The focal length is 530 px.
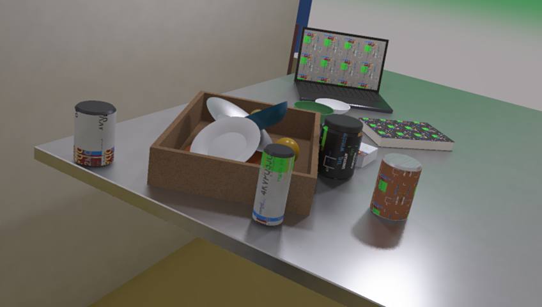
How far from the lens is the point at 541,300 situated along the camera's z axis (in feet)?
2.694

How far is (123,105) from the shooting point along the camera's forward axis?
5.362 ft

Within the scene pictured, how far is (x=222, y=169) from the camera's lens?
3.087 ft

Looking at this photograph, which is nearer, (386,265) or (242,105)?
(386,265)

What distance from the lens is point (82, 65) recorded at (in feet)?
4.736

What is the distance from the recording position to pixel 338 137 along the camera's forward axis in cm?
108.5

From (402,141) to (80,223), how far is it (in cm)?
99.3

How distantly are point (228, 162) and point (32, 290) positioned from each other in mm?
951

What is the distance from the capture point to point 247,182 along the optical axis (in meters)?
0.945

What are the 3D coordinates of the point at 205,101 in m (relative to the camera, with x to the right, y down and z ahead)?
(-0.161, -0.128, 1.307)

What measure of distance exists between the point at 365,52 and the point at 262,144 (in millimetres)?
785

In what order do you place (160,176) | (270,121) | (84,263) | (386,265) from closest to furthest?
(386,265) → (160,176) → (270,121) → (84,263)

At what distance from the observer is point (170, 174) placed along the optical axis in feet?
3.133

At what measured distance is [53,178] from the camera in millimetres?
1481

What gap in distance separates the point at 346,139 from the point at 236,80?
1160mm

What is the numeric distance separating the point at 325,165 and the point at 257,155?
0.147 m

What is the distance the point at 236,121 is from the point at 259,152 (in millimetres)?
109

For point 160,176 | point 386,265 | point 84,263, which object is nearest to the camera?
point 386,265

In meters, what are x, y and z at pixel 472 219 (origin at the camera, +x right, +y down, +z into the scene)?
(0.399, 0.131, 1.051)

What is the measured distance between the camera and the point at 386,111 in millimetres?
1666

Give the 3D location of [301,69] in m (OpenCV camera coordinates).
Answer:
(0.103, -0.286, 1.808)

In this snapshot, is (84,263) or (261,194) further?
(84,263)
